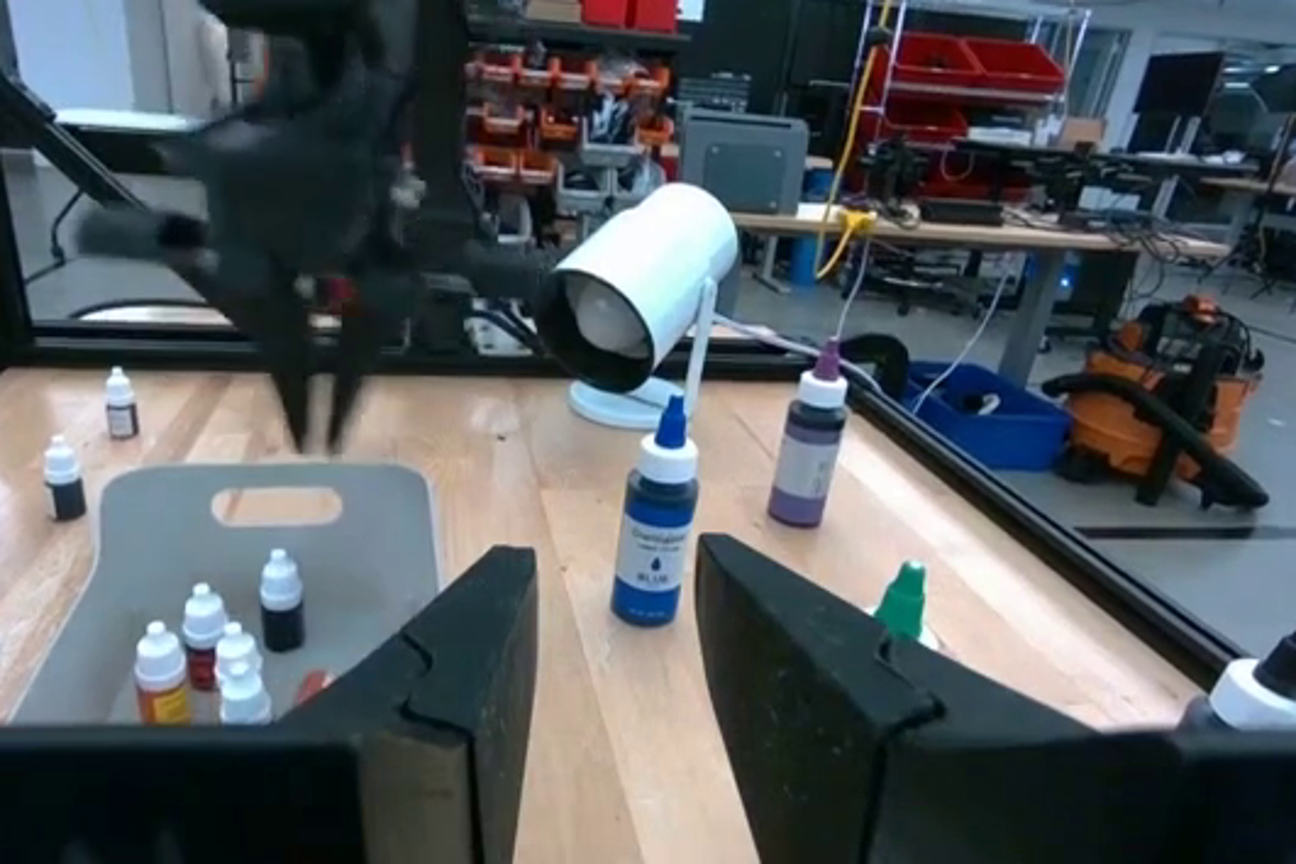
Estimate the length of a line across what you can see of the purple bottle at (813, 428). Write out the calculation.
Real size ≈ 11.1 cm
Opposite edges: (792, 522), (834, 339)
Apparent size = √((834 - 792)² + (522 - 339)²) = 188 px
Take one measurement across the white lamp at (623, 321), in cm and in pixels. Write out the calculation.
Real size ≈ 18.2 cm
Opposite edges: (595, 422), (662, 187)
Apparent size = √((662 - 595)² + (422 - 187)²) = 244 px
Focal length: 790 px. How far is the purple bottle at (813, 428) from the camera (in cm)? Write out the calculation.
Distance from the camera = focal length · real size / apparent size = 790 · 11.1 / 188 = 46.6 cm
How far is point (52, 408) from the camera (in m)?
0.550
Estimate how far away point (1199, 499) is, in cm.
225.8
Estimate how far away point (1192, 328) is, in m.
2.118
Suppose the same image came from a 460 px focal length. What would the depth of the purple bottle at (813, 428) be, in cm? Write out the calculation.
Distance from the camera = focal length · real size / apparent size = 460 · 11.1 / 188 = 27.2 cm
